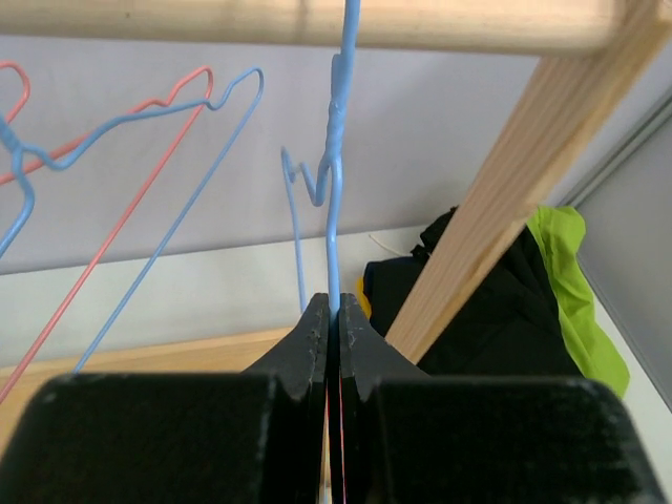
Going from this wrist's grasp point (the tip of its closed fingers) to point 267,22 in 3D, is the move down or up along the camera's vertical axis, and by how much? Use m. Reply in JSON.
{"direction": "up", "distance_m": 0.093}

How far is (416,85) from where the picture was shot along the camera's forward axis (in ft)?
1.804

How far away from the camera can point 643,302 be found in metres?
0.811

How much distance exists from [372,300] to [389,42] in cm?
48.3

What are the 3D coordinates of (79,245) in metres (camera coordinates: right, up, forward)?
(-0.411, 0.011, 0.640)

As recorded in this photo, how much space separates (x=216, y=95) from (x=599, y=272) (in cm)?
86.3

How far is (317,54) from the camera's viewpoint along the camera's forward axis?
1.546 ft

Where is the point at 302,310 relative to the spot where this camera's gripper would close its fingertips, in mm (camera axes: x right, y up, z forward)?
(-62, -81, 552)

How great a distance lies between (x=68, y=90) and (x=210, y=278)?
1.162 ft

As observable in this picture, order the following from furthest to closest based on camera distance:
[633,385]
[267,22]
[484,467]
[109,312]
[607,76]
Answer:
[633,385], [109,312], [607,76], [267,22], [484,467]

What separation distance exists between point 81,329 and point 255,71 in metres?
0.465

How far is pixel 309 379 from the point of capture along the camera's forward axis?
0.247 feet

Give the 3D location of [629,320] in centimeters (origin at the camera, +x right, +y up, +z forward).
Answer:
(60.1, -14.3, 84.3)

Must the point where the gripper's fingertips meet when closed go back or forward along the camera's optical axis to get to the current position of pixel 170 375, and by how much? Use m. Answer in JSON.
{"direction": "back", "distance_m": 0.114}

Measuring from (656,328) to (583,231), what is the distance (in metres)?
0.331

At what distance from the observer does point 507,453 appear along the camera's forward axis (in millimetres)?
31

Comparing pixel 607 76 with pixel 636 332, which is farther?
pixel 636 332

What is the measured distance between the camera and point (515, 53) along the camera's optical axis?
0.565 ft

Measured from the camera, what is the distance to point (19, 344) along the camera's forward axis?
0.593m

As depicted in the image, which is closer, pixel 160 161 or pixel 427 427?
pixel 427 427

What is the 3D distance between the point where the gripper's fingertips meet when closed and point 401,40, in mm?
101

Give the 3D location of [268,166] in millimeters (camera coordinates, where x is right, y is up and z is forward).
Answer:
(-105, 126, 601)

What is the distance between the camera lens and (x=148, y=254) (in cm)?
70.4

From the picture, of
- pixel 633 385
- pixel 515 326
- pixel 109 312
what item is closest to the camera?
pixel 515 326

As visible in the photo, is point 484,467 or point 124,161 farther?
point 124,161

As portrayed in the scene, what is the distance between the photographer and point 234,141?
21.51 inches

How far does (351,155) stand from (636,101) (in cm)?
52.3
